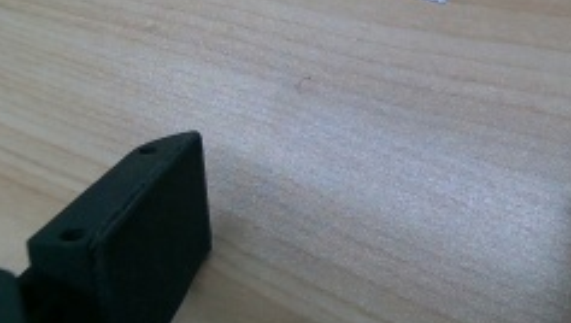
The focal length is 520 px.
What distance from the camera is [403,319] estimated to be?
0.322 feet

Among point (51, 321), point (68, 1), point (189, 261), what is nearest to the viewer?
point (51, 321)

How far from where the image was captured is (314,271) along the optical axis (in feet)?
0.34

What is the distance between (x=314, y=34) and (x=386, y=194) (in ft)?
0.15

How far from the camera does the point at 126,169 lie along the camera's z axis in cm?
7.9

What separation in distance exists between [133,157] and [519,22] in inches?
3.73

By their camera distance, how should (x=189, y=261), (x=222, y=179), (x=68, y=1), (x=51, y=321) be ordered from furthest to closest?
(x=68, y=1)
(x=222, y=179)
(x=189, y=261)
(x=51, y=321)

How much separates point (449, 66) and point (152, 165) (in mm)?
73

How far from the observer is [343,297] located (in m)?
0.10

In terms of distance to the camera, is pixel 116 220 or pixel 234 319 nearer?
pixel 116 220

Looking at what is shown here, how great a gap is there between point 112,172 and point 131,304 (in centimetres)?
1.9

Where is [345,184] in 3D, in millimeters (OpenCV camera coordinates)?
(13, 5, 111)

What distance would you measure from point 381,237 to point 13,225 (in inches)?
2.99

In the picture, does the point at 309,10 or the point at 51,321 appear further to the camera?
the point at 309,10

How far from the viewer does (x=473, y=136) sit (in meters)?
0.11

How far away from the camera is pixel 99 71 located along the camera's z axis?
13.1cm

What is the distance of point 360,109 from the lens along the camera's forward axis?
117 millimetres

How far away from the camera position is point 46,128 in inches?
4.98

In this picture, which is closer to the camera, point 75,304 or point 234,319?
point 75,304

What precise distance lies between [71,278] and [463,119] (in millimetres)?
83

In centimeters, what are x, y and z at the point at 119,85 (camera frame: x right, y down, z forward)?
(-3.8, -1.8, 12.9)

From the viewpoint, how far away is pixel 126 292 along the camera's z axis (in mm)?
70

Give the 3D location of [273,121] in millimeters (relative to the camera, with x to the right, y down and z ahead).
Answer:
(-2, -9, 119)
